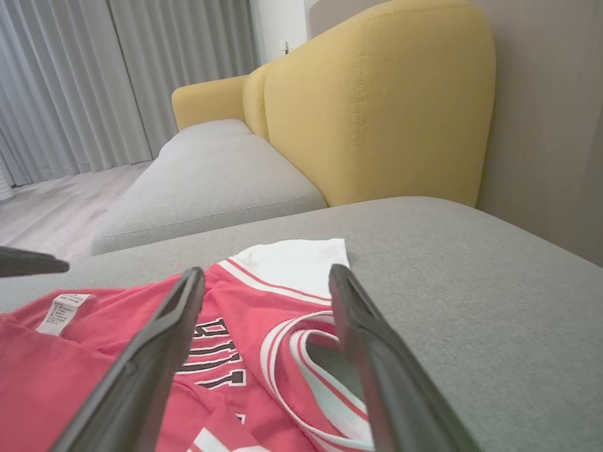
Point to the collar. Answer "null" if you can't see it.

x=306, y=361

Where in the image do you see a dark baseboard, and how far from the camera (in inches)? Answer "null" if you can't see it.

null

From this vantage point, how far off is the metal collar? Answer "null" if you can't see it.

null

